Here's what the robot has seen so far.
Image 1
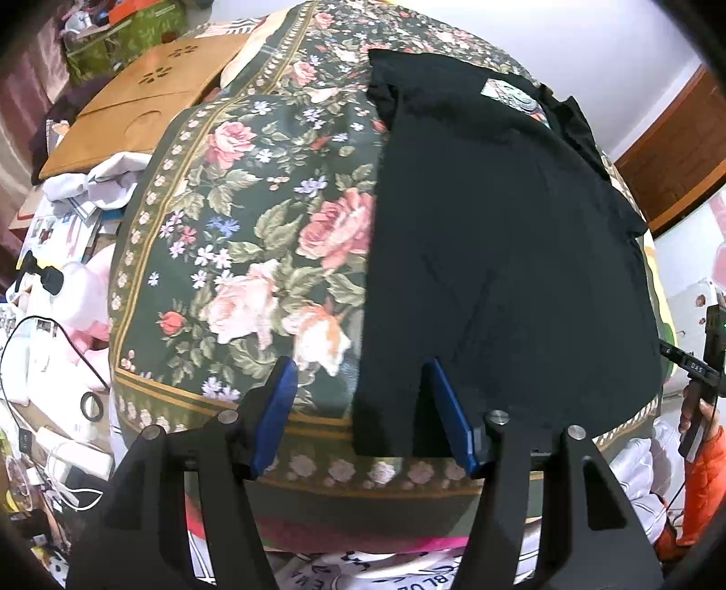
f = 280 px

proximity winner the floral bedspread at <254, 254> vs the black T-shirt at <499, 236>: black T-shirt
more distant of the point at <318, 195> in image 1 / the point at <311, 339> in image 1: point at <318, 195> in image 1
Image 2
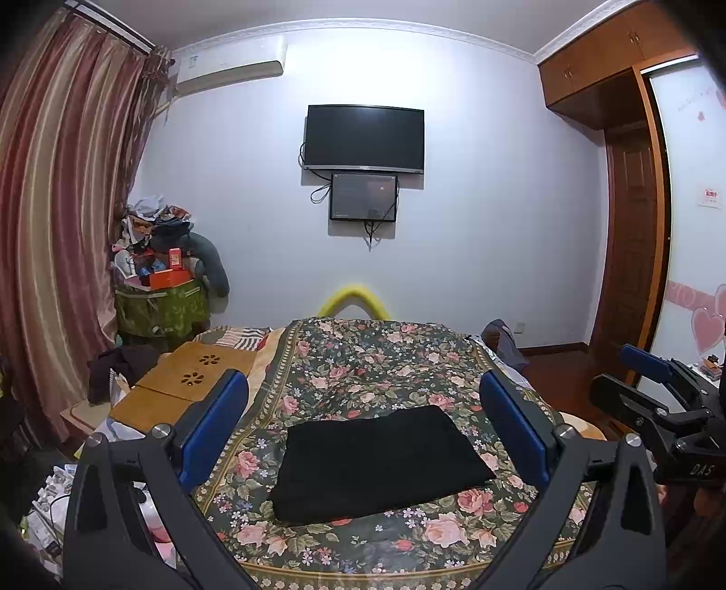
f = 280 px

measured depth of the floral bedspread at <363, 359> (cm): 86.6
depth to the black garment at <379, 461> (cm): 37.1
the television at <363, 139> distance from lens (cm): 149.4
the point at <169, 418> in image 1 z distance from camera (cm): 11.5
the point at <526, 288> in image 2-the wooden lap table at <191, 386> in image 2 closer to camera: wooden lap table at <191, 386> in image 2
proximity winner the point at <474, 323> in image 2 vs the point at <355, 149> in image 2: point at <355, 149> in image 2
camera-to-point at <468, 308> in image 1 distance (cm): 12.8
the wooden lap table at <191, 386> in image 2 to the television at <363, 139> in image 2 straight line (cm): 153.8
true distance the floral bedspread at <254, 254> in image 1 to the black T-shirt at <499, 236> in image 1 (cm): 15.3
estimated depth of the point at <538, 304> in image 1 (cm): 13.0
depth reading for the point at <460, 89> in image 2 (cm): 147.5
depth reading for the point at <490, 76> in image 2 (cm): 144.3
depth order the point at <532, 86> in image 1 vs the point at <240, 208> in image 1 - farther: point at <532, 86> in image 1
